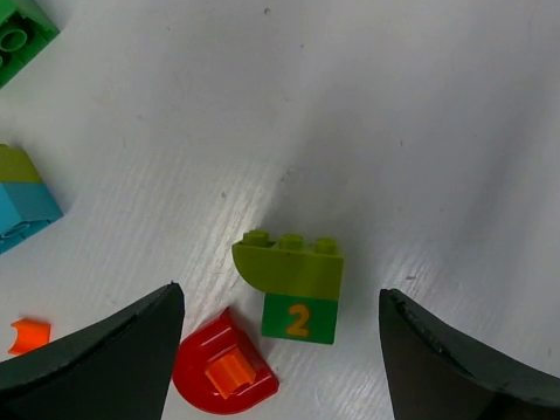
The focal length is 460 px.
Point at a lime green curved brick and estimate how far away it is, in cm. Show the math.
Pixel: (290, 268)
Edge pixels: (234, 258), (342, 270)
Apparent size = sqrt((342 - 234)^2 + (270 - 258)^2) = 109 px
Real size: about 4.6 cm
Distance = focal length * real size / apparent size = 460 * 4.6 / 109 = 19.4 cm
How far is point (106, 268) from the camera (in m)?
0.23
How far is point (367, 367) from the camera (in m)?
0.23
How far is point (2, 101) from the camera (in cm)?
22.3
